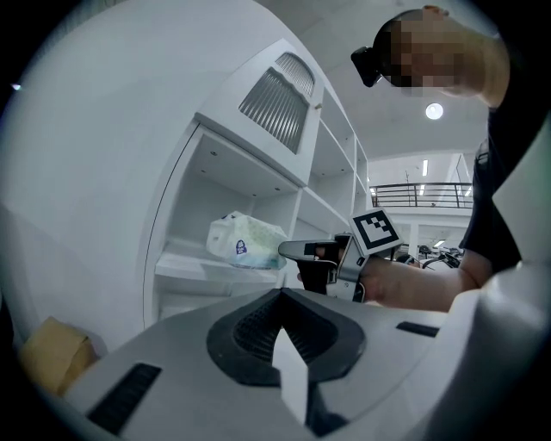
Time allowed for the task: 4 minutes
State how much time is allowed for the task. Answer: The time allowed for the task is 4 minutes.
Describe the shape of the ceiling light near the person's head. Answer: The ceiling light is round.
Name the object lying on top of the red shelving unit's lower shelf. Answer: The shelving unit is white, not red, and a soft plastic-wrapped pack is at its shelf.
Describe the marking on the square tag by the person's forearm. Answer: The tag has a black-and-white pattern of blocky squares with a white border.
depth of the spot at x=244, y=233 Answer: 20.5 centimetres.
